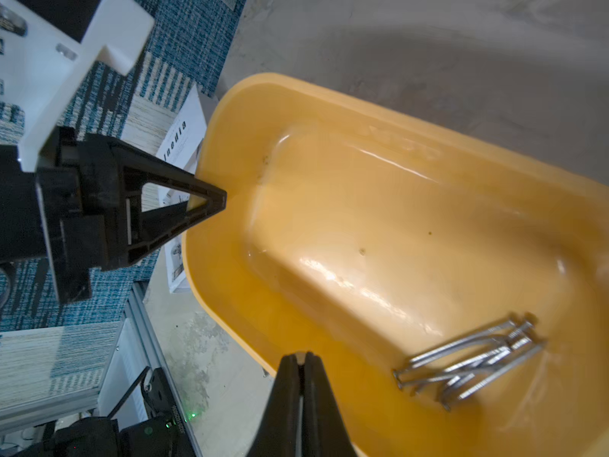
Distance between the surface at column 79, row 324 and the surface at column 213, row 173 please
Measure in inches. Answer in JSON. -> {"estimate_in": 22.9}
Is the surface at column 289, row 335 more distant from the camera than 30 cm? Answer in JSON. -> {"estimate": false}
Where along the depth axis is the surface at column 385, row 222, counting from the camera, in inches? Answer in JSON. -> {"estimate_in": 7.7}
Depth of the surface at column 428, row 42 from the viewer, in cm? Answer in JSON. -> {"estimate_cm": 23.1}
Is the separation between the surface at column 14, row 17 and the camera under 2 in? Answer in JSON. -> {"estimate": false}
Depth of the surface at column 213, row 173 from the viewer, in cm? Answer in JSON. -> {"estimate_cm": 19.4}
